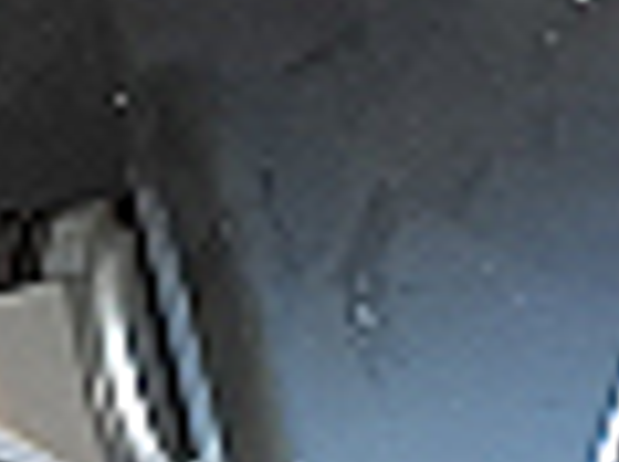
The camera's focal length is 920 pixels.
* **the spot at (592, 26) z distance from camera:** 38.4 centimetres.
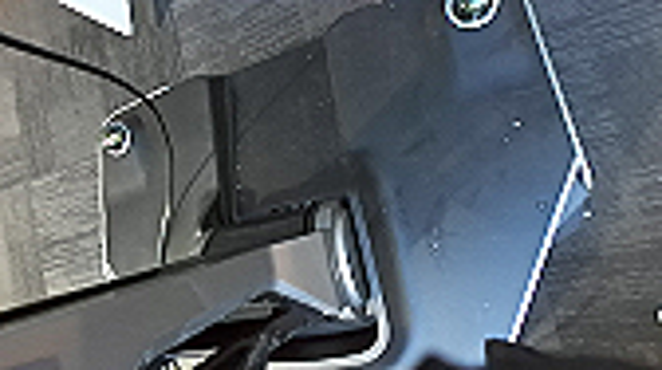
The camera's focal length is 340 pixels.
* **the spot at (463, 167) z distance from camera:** 36.4 centimetres.
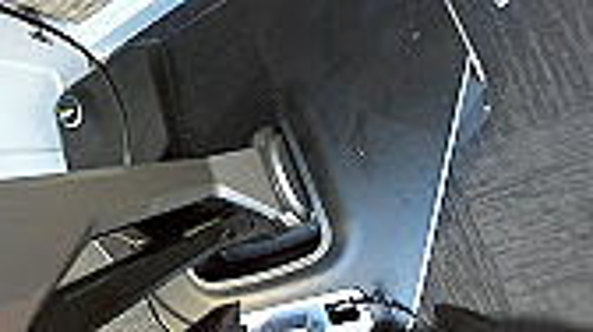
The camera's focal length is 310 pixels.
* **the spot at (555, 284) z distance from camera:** 54.5 centimetres.
